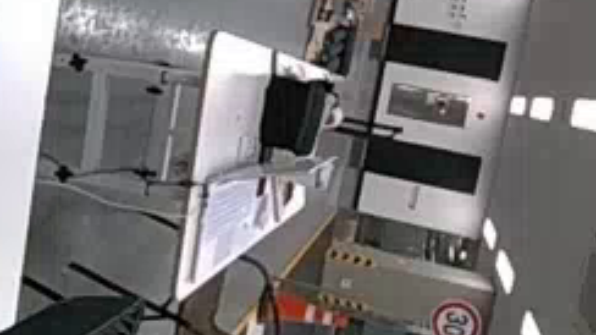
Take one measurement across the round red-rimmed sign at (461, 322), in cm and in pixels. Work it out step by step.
Actual size: about 42.0 cm
Opposite edges: (433, 322), (479, 322)
Size in the image = 479 - 433 = 46 px
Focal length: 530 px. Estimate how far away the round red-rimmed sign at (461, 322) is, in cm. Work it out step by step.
Depth = focal length * actual size / size in the image = 530 * 42.0 / 46 = 483.9 cm
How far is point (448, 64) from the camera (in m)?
10.195
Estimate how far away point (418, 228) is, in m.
10.356
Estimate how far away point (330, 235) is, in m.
9.344
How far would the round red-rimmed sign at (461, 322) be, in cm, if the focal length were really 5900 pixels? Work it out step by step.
Depth = focal length * actual size / size in the image = 5900 * 42.0 / 46 = 5387.0 cm
